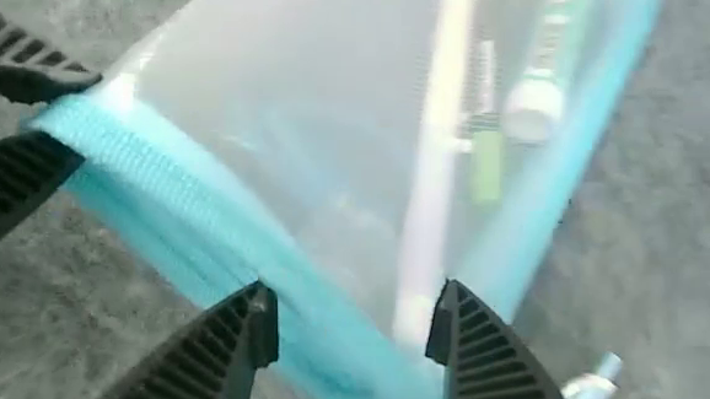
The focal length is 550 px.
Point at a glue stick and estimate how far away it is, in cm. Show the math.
Position in the image: (536, 103)
Edges: (536, 35), (582, 49)
Span in the image = sqrt((582 - 536)^2 + (49 - 35)^2) = 48 px
Physical span ≈ 2.0 cm
Depth = focal length * physical span / span in the image = 550 * 2.0 / 48 = 22.9 cm
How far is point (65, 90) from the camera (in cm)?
14.5
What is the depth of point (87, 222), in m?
0.178
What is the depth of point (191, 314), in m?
0.179
